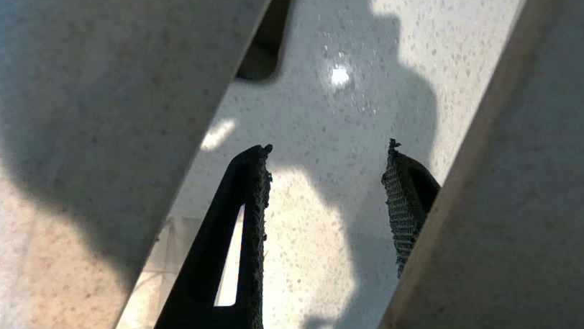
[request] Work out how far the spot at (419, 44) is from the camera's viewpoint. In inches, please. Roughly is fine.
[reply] The camera is 13 inches from the spot at (419, 44).
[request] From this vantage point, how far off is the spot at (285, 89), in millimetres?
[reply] Close to 319 millimetres.
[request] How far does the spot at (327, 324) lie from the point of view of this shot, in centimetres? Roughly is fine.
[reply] It's about 39 centimetres away.
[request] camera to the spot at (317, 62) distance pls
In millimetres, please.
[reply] Roughly 317 millimetres from the viewpoint.
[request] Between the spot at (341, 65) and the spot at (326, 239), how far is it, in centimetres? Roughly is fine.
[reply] 13 centimetres or so.
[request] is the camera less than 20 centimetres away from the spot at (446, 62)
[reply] Nope
